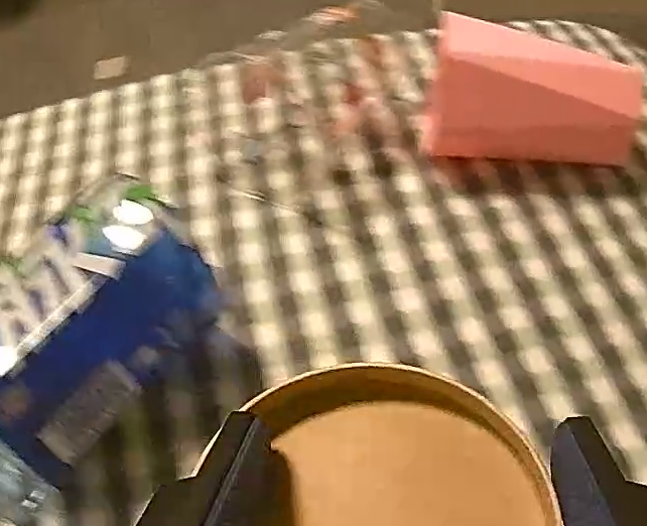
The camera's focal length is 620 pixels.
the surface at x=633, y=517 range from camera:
0.075 m.
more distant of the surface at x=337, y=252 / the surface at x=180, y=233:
The surface at x=337, y=252.
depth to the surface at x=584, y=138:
0.260 m.
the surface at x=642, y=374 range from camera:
0.214 m.
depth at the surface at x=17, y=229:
0.282 m.
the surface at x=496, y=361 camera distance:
0.224 m.
